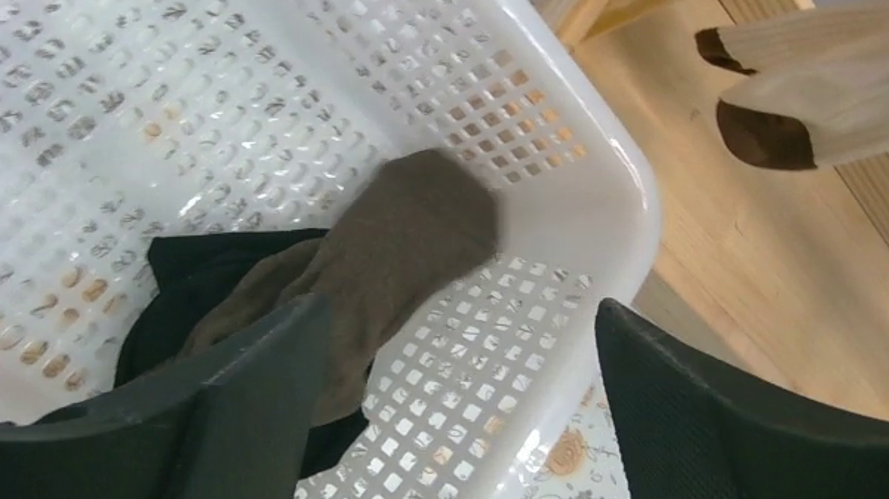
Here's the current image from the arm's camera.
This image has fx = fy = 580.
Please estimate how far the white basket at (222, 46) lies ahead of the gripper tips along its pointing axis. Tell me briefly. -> 15.5 centimeters ahead.
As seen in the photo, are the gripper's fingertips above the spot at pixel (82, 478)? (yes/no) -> Yes.
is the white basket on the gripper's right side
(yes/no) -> no
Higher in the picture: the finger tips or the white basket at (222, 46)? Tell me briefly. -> The white basket at (222, 46) is higher in the picture.
